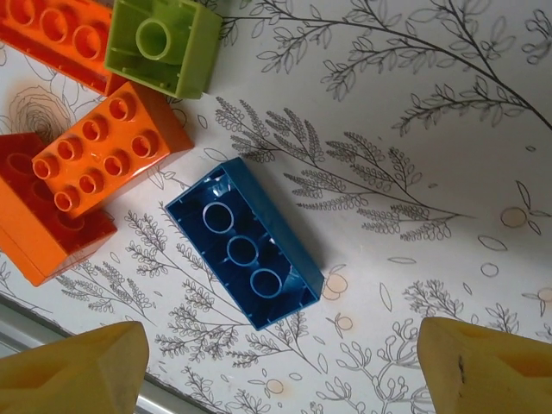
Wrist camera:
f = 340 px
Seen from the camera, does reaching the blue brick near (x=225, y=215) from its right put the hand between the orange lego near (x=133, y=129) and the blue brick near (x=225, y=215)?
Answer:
no
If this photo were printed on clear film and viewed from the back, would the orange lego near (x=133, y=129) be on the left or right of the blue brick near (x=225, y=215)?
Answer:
right
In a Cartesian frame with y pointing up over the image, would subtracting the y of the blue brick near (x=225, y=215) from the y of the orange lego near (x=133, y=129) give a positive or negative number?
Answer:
positive
